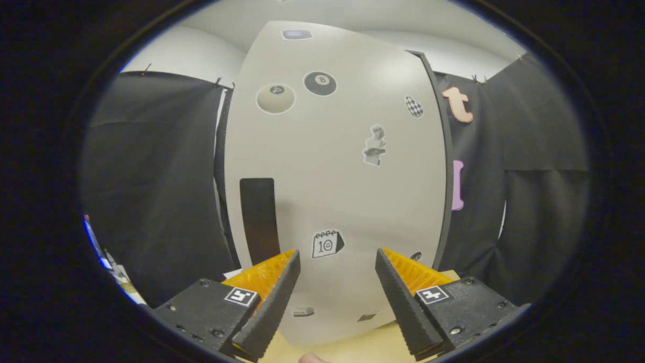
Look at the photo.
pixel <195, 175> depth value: 851 mm
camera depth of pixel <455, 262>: 716 mm
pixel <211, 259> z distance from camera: 860 mm
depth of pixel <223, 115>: 993 mm
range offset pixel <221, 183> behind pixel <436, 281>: 913 mm
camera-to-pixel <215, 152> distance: 985 mm
